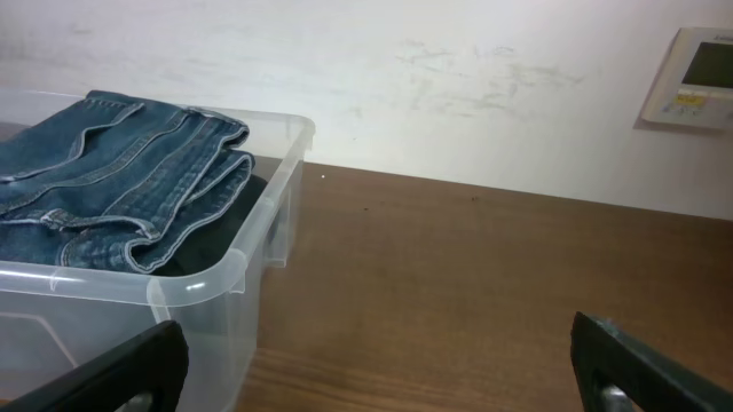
- how far till the fingertips are even with the blue garment at <126, 172>
- About 190 millimetres
- Relative to the hand, does the container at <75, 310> fall on the left or right?
- Left
- Could you estimate how far the container is from the camera?
- About 183 millimetres
- Where along the depth axis is the dark garment at <202, 250>, counting from the camera?
- About 254 millimetres
- What's the left-right separation from the fingertips to the blue garment at <126, 172>?
- 179 millimetres left
- lateral delta fingertips to the dark garment at <202, 250>
- 111 millimetres left
